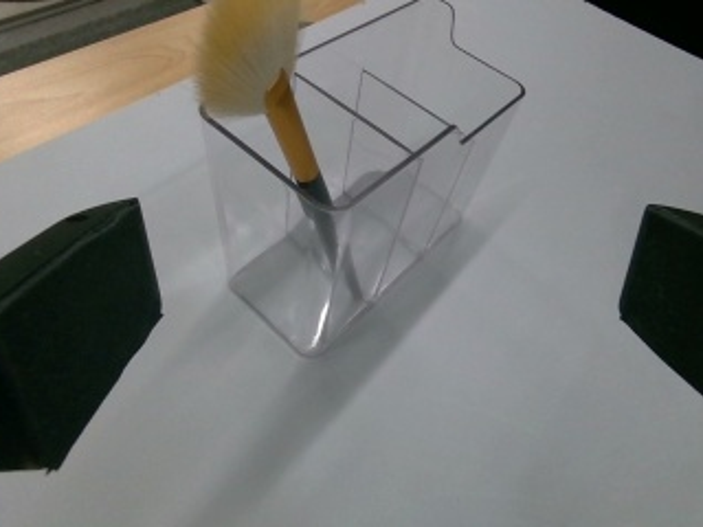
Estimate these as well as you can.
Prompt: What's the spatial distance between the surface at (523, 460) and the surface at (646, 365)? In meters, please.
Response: 0.088 meters

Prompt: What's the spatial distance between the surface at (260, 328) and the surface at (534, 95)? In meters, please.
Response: 0.274 meters

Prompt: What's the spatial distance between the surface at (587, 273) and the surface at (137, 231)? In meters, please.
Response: 0.246 meters

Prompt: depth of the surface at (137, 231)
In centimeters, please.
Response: 8.3 centimeters

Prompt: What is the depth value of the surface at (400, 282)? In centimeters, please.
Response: 24.3 centimeters

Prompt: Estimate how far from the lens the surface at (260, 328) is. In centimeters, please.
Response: 21.9 centimeters

